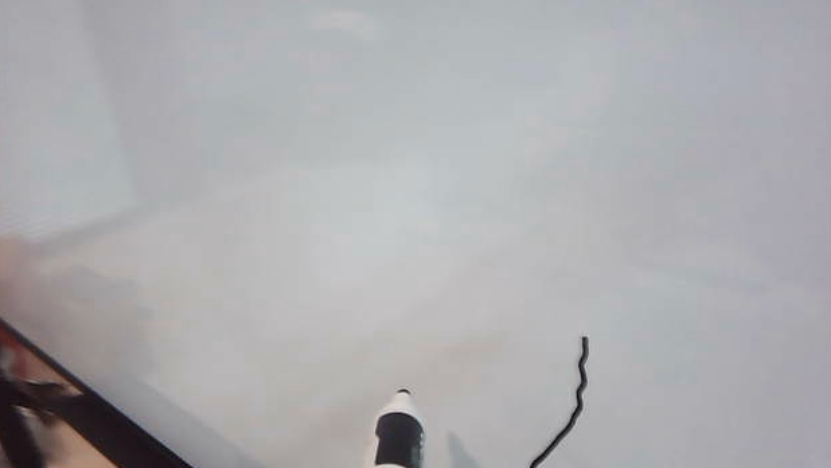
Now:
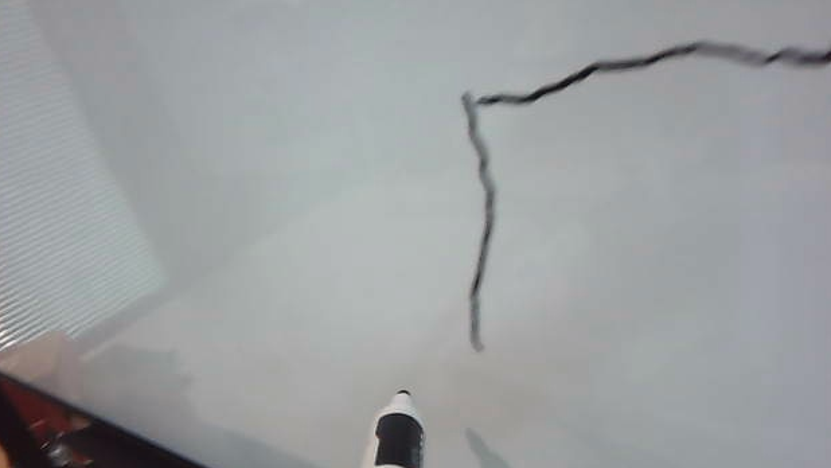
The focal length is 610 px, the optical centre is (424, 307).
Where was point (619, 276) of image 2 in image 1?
out of view
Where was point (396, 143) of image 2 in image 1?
[484, 335]
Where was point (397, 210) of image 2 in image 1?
[467, 378]
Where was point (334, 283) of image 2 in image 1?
[383, 400]
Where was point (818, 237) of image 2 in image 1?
out of view
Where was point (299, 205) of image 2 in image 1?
[372, 335]
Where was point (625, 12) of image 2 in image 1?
[717, 347]
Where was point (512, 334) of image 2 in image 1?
out of view
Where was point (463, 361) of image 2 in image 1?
out of view
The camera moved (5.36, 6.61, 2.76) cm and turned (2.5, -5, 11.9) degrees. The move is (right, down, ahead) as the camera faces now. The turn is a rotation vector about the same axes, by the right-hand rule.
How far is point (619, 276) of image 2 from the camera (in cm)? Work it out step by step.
Match in image 1: out of view, so can't triangulate
Depth ≈ 17.3 cm
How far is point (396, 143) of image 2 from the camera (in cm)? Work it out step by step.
Match in image 1: (484, 335)
Lens distortion: small
Corrected for the turn = (484, 335) rotated by (-2.5, 5, -11.9) degrees = (546, 343)
Disparity in y = 343 - 143 = 200 px
Pixels from centre = 343 - 307 = 36 px
Depth = (focal length · move down - pixels from centre · move ahead) / disparity = (610 · 6.61 - 36 · 2.76) / 200 = (4032.1 - 99.36) / 200 = 3932.74 / 200 = 19.7 cm
